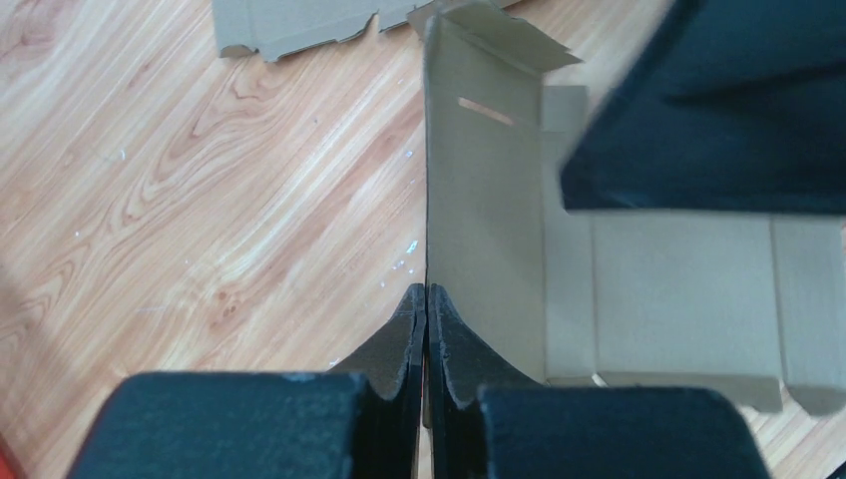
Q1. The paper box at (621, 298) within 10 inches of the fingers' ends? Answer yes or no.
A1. yes

